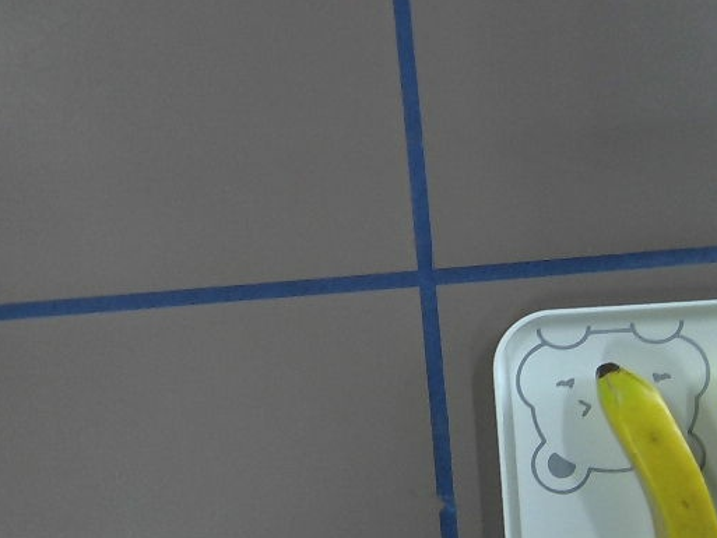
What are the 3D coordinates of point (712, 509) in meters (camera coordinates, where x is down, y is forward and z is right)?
(0.128, 0.338, 0.189)

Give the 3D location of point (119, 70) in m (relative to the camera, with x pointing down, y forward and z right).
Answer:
(-0.119, 0.396, -0.143)

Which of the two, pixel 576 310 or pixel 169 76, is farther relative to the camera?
pixel 169 76

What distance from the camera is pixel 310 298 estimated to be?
38.7 centimetres

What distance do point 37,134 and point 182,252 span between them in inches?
4.44

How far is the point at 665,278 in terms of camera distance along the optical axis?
380 millimetres

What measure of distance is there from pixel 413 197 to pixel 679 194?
15.7 cm

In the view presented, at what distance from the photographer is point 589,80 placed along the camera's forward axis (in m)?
0.39

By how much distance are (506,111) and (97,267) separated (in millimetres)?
261

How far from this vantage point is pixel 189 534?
0.39 meters

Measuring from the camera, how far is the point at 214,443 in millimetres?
387

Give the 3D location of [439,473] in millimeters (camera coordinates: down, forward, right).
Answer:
(121, 381, 48)

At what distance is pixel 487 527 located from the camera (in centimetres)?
37.9

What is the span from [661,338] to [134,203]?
1.057ft

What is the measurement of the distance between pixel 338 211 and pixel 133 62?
0.15 meters

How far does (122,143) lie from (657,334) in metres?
0.34

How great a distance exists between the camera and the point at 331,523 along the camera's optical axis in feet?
1.26

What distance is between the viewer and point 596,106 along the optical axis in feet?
1.26

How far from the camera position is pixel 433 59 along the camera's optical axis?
15.29 inches
